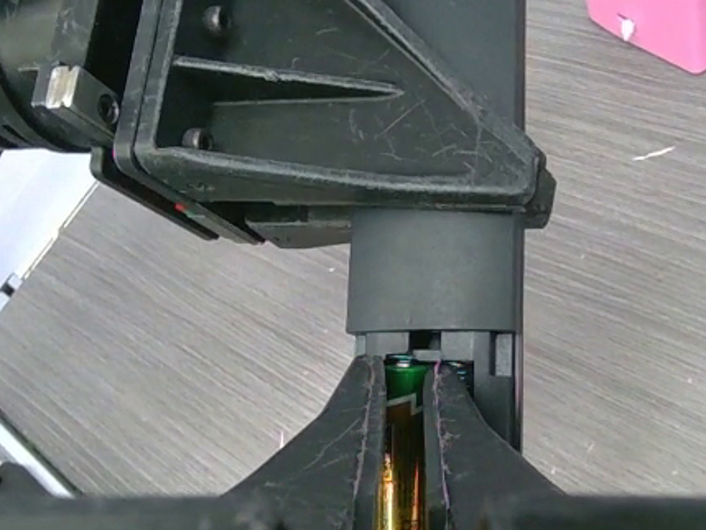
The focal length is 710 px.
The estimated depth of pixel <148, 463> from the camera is 48 cm.
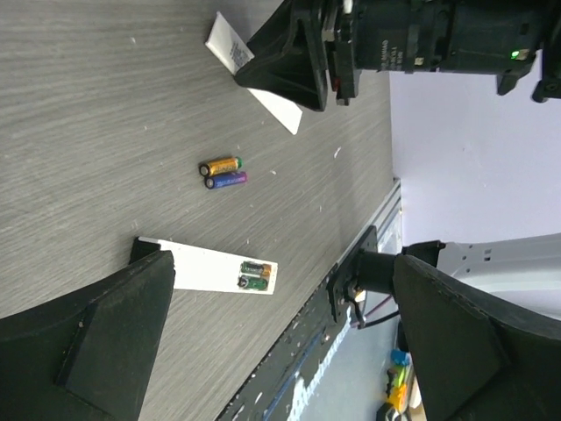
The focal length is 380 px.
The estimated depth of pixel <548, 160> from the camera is 67 cm.
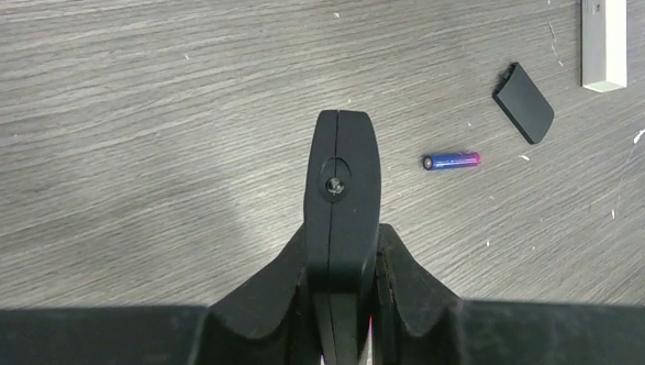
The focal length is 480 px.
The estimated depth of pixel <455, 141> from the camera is 33 cm.
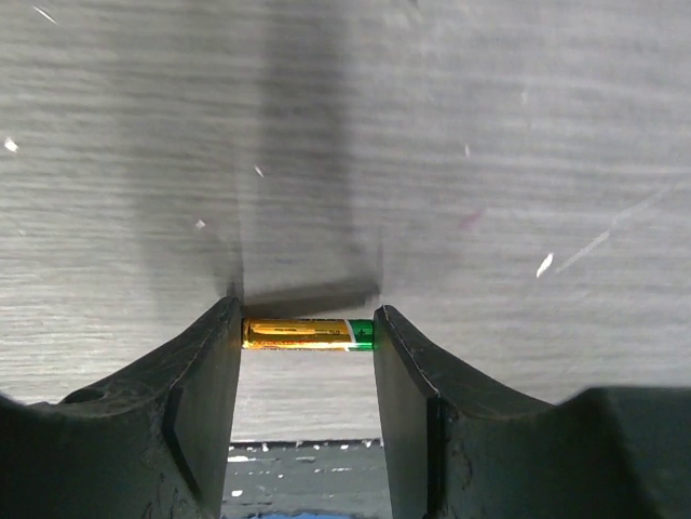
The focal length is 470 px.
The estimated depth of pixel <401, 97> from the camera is 12 cm.
